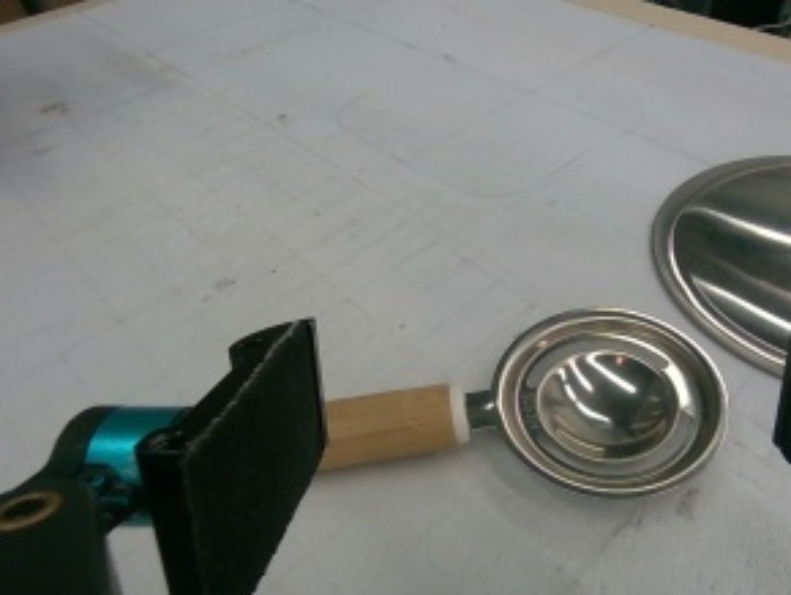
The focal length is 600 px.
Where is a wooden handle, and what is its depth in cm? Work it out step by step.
Position in the image: (396, 424)
Edges: (384, 393), (395, 457)
Apparent size = sqrt((395 - 384)^2 + (457 - 393)^2) = 65 px
True size: about 2.0 cm
Depth = focal length * true size / apparent size = 600 * 2.0 / 65 = 18.5 cm
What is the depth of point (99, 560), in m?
0.051
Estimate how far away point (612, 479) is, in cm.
17.0
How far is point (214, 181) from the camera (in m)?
0.306
